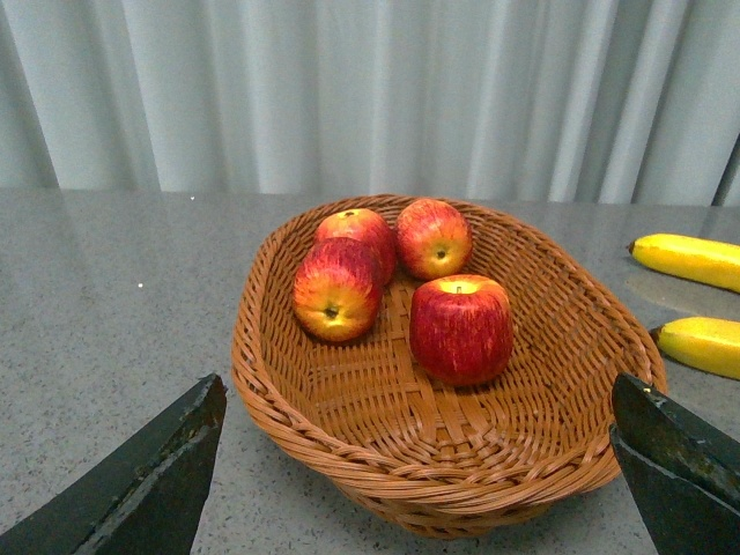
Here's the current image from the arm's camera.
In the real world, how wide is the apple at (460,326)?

6.2 centimetres

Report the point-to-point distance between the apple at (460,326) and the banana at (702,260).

33.1 centimetres

